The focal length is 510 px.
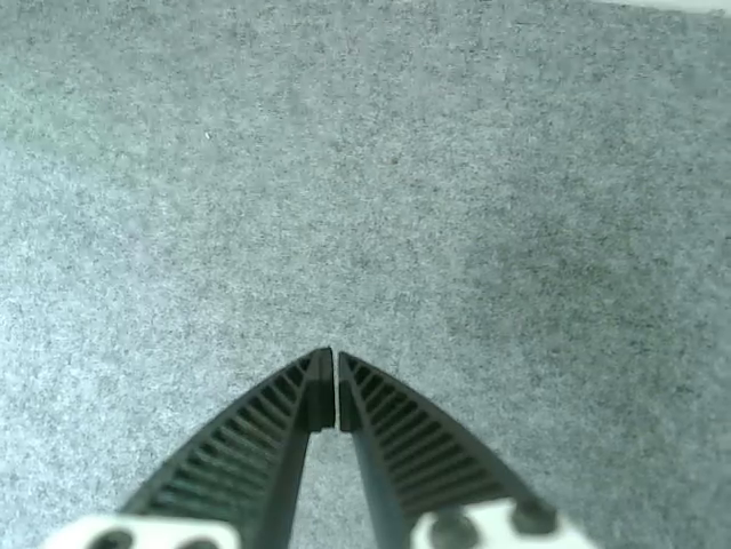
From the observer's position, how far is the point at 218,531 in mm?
72

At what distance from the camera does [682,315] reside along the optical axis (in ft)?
0.894

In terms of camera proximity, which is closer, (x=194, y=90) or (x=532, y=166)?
(x=532, y=166)

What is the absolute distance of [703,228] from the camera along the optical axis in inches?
11.07

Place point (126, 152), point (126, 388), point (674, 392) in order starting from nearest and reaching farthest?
point (674, 392)
point (126, 388)
point (126, 152)

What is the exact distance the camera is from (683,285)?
0.276 m

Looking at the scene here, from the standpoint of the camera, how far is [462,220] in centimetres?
29.5

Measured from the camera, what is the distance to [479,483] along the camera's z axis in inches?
3.35

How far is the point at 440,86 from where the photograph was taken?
315 mm

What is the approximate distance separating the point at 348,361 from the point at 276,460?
0.134 feet

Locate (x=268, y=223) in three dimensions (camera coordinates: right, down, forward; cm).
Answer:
(-5.6, -3.1, 30.8)

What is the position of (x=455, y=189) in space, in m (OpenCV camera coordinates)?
(0.053, -0.050, 0.300)

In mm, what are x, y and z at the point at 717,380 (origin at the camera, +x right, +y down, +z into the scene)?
(181, 54, 264)

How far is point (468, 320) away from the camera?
0.924 feet

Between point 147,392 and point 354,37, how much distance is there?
24.9cm

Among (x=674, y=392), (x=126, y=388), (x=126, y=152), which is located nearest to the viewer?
(x=674, y=392)

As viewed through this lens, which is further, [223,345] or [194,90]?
[194,90]

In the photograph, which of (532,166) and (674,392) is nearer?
(674,392)

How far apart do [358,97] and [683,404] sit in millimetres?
248

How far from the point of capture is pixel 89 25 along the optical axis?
35.2 cm

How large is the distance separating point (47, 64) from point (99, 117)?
6.0cm

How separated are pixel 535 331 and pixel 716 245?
4.25 inches
